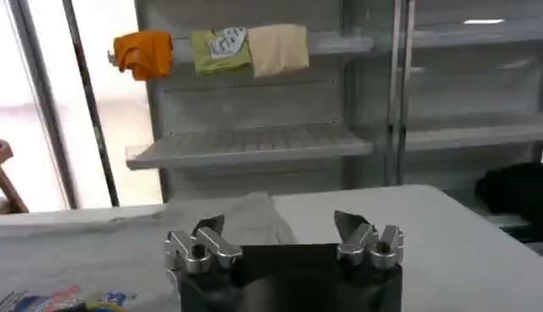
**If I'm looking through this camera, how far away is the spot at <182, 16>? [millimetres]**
~1231 mm

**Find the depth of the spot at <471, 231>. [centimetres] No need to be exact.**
~35 cm

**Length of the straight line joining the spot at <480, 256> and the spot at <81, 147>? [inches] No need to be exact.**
~74 in

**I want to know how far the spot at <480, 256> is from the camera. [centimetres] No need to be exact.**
~31 cm

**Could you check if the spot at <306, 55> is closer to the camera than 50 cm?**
no

